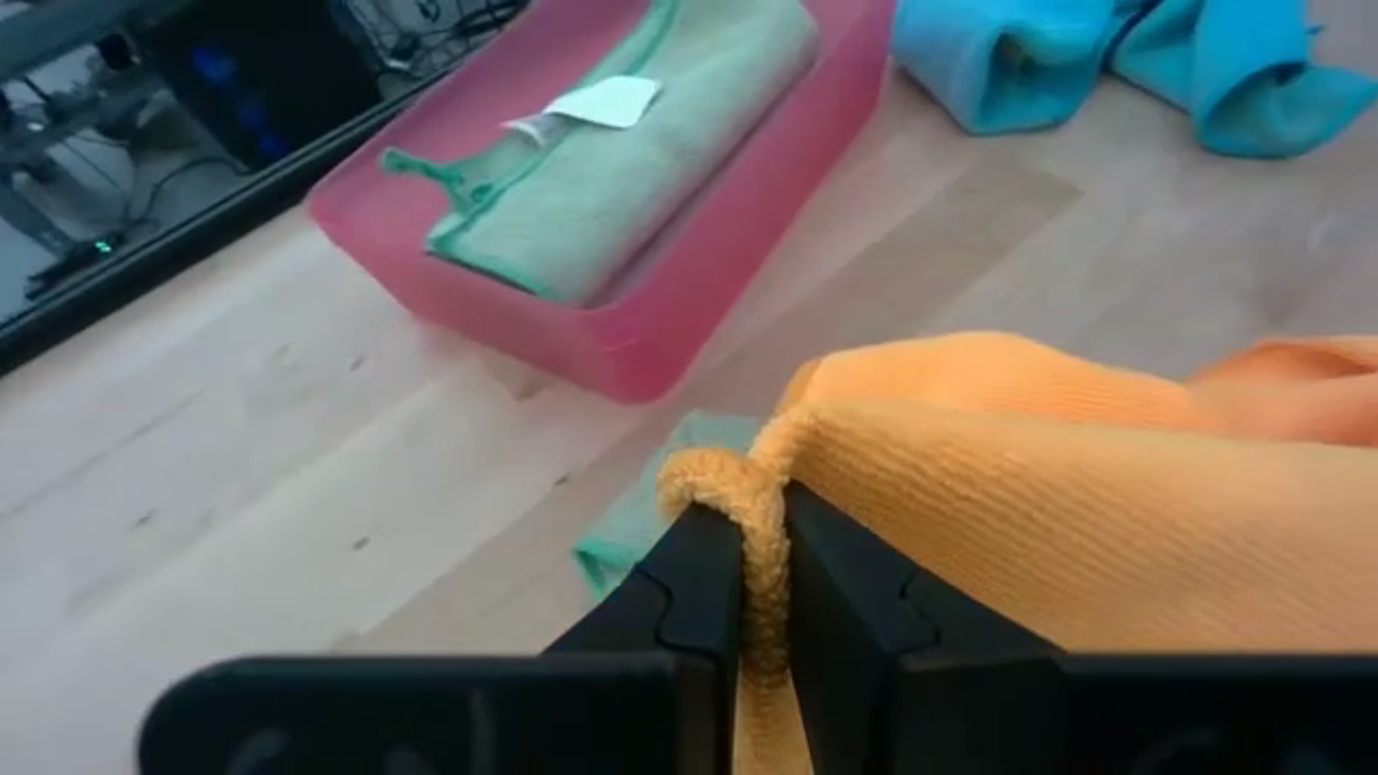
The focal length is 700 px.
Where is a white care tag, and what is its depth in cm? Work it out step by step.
Pixel: (610, 104)
Edges: (552, 102), (651, 102)
Apparent size = 651 − 552 = 99 px
Actual size ≈ 4.9 cm
Distance = focal length × actual size ÷ apparent size = 700 × 4.9 ÷ 99 = 34.6 cm
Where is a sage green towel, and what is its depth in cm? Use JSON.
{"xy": [563, 201], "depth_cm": 28.7}
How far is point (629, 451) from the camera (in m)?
0.28
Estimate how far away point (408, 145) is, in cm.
34.4
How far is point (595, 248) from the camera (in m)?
0.27
